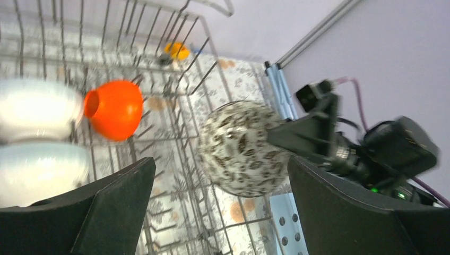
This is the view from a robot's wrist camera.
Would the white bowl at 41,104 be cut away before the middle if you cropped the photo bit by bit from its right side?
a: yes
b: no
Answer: b: no
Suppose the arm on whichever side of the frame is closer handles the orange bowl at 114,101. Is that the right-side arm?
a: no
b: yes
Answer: a: no
